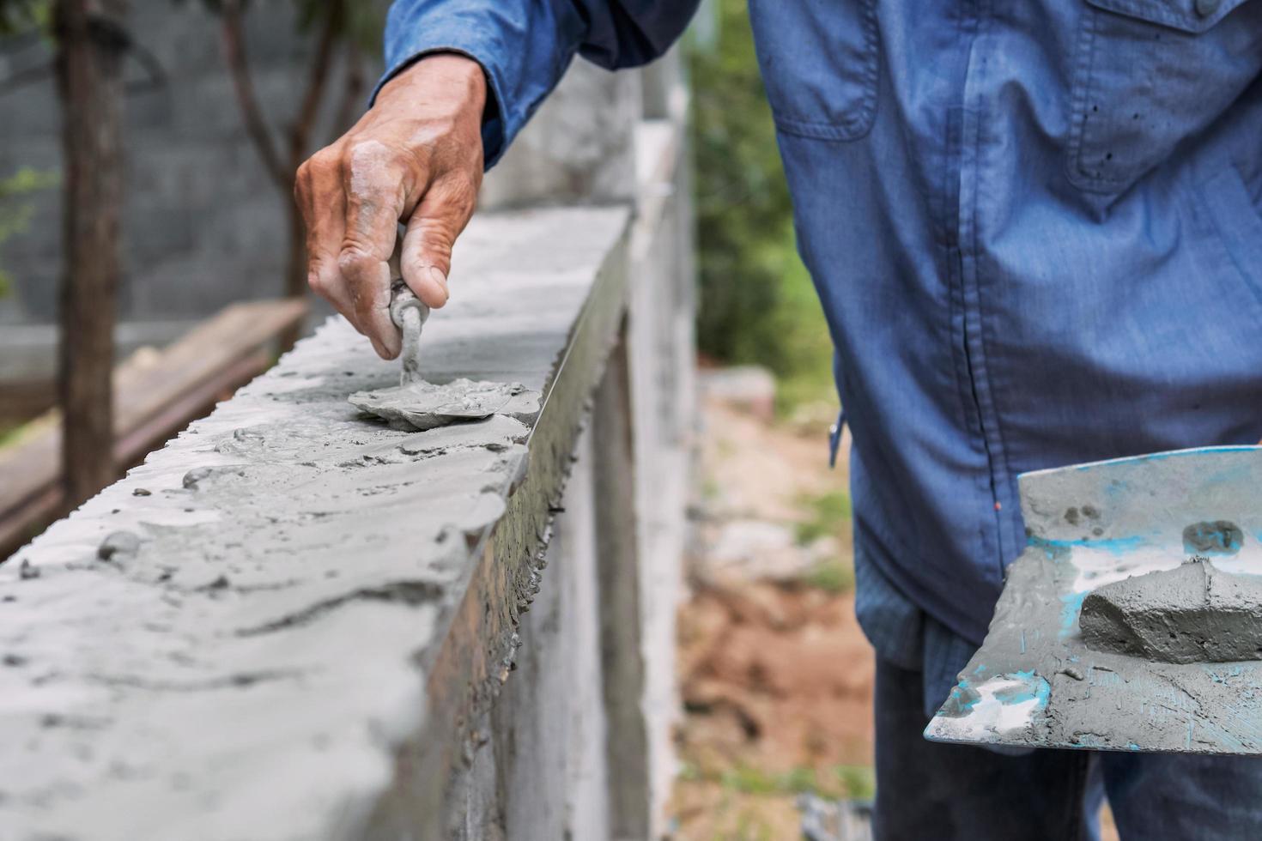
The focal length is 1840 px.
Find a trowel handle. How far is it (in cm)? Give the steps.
Location: (409, 328)
Edge pixels: (400, 280), (413, 381)
Apparent span = sqrt((413 - 400)**2 + (381 - 280)**2) = 102 px
Actual span ~ 5.7 cm
Distance from the camera = focal length * actual span / apparent span = 1840 * 5.7 / 102 = 102.8 cm
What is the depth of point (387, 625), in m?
0.72
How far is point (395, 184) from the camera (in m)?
1.02
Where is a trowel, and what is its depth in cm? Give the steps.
Location: (432, 395)
Edge pixels: (391, 319), (530, 418)
Apparent span = sqrt((530 - 391)**2 + (418 - 319)**2) = 171 px
Actual span ~ 9.2 cm
Distance from the camera = focal length * actual span / apparent span = 1840 * 9.2 / 171 = 99.0 cm
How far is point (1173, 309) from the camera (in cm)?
109.7
